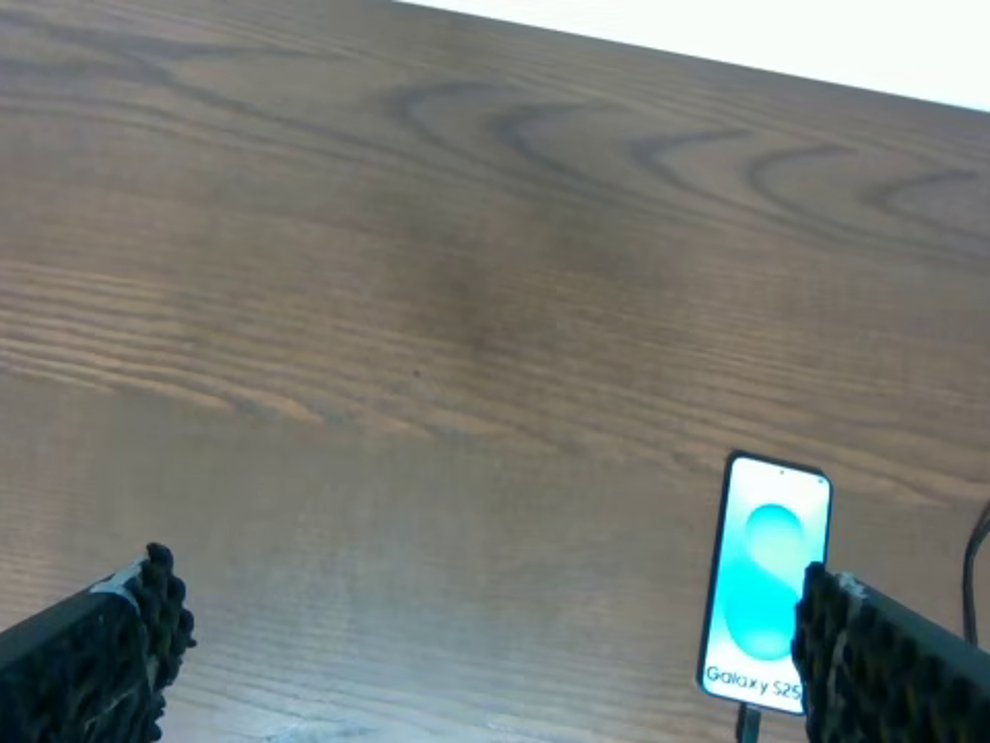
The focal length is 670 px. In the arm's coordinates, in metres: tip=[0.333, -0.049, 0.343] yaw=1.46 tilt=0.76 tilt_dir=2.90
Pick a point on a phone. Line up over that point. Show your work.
Phone: pixel (772, 539)
Going straight down, the gripper lands at: (424, 584)
Gap right in the image ≈ 0.233 m
Gap up in the image ≈ 0.031 m
Image right, in the arm's axes = (cos(yaw), sin(yaw)) = (cos(1.46), sin(1.46)) = (0.111, 0.994)
Image up, in the arm's axes = (-sin(yaw), cos(yaw)) = (-0.994, 0.111)
Move = gap right * image right + gap up * image up = 0.233 * (0.111, 0.994) + 0.031 * (-0.994, 0.111) = (-0.005, 0.235) m
New position = tip + move = (0.333, -0.049) + (-0.005, 0.235) = (0.328, 0.186) m
Distance to move = sqrt((-0.005)^2 + 0.235^2) = 0.235 m
Lined up before moving (within 0.02 m)? 0.235 >= 0.02, so no
